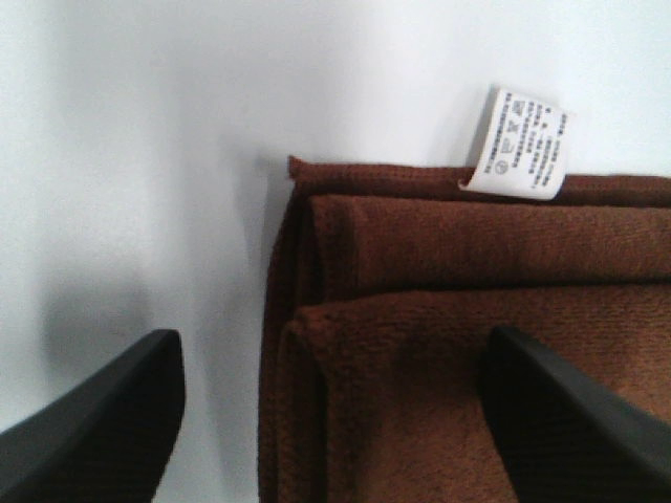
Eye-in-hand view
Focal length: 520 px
Distance of the white tag at pixel (x=516, y=143) from the lens? [cm]
14.8 centimeters.
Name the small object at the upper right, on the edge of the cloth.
A white care label
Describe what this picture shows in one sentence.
A folded reddish-brown cloth with a small printed care label lies on a pale surface, with two dark, blurry gripper fingers at the bottom of the view.
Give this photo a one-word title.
Fabric
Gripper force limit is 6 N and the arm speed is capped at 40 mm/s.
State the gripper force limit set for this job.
6 N
